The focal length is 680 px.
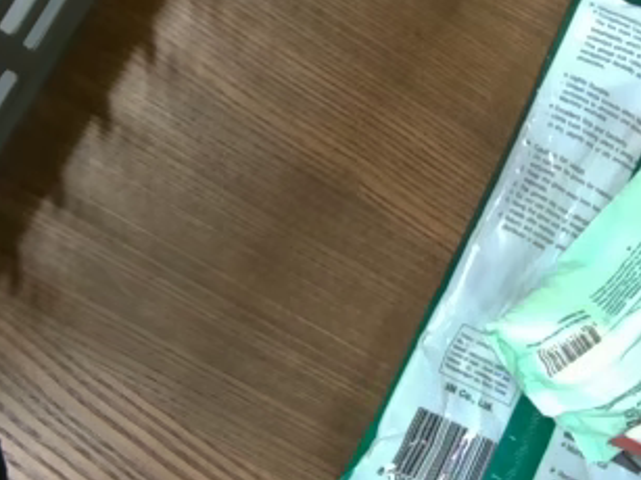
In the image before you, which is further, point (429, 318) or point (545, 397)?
point (429, 318)

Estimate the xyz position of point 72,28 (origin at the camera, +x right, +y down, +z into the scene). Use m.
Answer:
(-0.103, -0.089, 0.286)

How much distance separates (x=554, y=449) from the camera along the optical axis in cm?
27.3

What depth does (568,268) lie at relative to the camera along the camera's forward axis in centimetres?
24.9

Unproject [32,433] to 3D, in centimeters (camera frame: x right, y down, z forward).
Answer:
(-11.9, 8.0, 29.1)

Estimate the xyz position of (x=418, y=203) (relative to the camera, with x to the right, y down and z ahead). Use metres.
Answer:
(0.042, -0.016, 0.289)

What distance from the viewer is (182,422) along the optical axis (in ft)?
0.951

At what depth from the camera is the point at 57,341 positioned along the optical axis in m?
0.292

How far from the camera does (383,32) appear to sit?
0.290m

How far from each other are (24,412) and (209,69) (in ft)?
0.536

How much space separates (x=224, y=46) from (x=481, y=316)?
0.157 meters

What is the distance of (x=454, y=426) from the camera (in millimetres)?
272

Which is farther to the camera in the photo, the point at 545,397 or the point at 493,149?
the point at 493,149

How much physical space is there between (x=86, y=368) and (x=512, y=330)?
17.5 cm

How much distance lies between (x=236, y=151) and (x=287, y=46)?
5.0 cm

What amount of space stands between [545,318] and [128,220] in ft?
0.570

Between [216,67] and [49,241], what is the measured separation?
0.102 meters

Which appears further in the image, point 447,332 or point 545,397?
point 447,332

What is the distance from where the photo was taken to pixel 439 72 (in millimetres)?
289

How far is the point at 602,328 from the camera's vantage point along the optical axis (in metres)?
0.241

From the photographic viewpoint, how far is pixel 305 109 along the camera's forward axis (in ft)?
0.953
